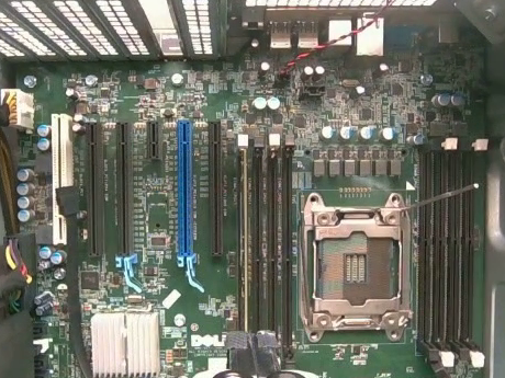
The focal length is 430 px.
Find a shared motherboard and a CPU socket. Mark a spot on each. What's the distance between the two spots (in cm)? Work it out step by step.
Shared motherboard: at (326, 263), depth: about 29.5 cm
CPU socket: at (356, 248), depth: about 29.4 cm
Difference across the image: about 2.3 cm
Depth difference = 29.5 - 29.4 = 0.1 cm
Straight-line distance = sqrt(difference across the image^2 + depth difference^2) = sqrt(2.3^2 + 0.1^2) = 2.3 cm
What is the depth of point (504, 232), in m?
0.285
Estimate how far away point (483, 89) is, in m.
0.290
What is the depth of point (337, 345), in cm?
29.9
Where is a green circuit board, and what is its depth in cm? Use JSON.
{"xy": [136, 93], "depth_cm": 29.4}
